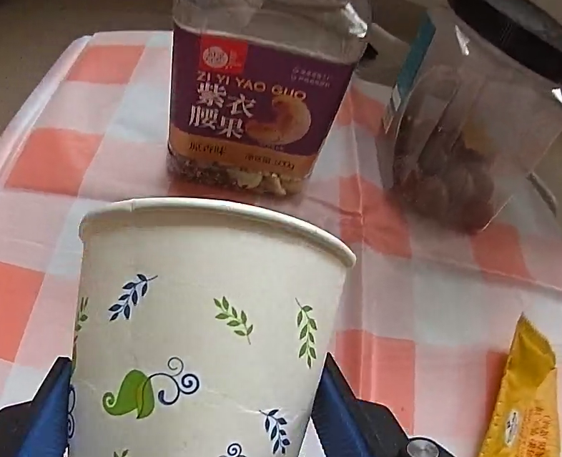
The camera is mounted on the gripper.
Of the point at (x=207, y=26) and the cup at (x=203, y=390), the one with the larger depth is the point at (x=207, y=26).
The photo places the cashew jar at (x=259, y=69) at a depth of 20.8 cm.
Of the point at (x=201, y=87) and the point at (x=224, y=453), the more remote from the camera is the point at (x=201, y=87).
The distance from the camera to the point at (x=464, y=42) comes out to 22.2 cm.
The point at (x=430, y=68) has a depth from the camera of 25.3 cm.
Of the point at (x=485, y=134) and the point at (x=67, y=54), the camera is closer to the point at (x=485, y=134).
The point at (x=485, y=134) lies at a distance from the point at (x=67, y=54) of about 34.9 cm.
